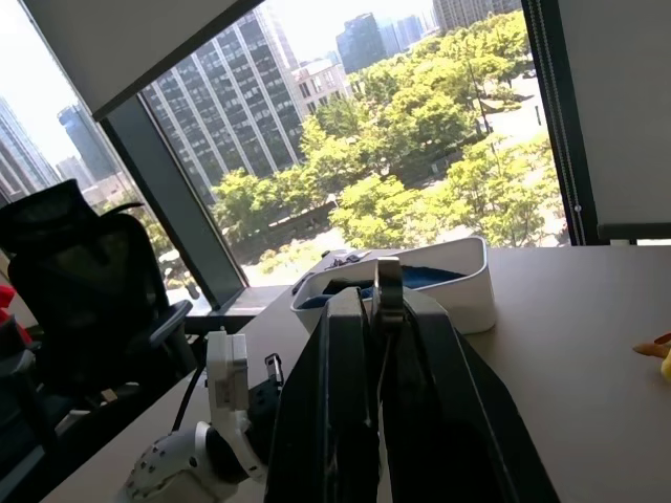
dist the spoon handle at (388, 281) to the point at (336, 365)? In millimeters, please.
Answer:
22 millimeters.
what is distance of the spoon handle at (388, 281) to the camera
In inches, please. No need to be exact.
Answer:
3 inches.
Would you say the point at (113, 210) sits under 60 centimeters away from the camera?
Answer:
No.
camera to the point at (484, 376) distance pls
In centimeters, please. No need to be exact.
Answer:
7 centimeters.
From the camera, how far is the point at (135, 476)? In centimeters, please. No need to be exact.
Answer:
32 centimeters.
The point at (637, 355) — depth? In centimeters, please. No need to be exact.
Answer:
39 centimeters.
